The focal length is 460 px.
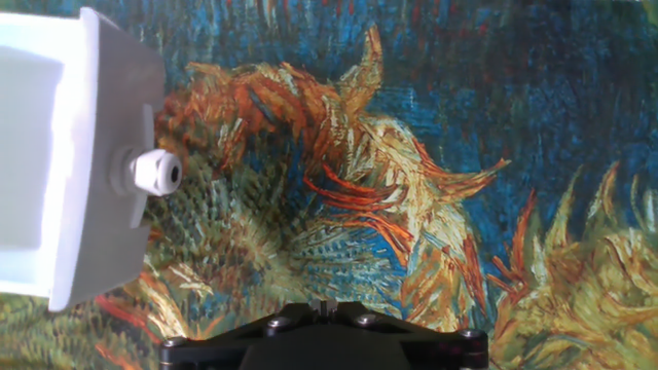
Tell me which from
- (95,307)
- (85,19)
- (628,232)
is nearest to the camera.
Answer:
(85,19)

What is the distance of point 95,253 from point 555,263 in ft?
1.185

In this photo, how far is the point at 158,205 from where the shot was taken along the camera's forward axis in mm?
436

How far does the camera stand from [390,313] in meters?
0.417

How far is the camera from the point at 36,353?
17.24 inches

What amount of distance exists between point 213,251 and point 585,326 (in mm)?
336

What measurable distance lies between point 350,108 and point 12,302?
1.209 feet

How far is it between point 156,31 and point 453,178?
0.309 metres

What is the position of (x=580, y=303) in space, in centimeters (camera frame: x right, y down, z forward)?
(21.6, 10.7, 40.5)

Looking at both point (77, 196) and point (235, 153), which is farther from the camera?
point (235, 153)

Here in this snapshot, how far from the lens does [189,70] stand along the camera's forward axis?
0.437 meters

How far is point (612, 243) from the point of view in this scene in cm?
40.4

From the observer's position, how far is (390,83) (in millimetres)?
422

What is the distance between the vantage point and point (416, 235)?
1.369 feet

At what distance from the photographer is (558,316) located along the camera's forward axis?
16.02 inches

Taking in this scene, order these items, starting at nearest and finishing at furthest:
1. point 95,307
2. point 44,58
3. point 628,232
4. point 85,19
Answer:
point 85,19, point 44,58, point 628,232, point 95,307

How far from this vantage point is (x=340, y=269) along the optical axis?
1.382 ft

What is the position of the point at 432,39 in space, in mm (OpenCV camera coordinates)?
(91, -127, 420)

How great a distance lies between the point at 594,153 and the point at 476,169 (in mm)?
101

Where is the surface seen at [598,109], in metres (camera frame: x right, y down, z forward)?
(0.233, -0.062, 0.408)

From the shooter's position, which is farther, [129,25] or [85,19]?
[129,25]

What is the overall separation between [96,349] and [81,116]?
27.9cm

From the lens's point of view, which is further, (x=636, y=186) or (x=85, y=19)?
(x=636, y=186)
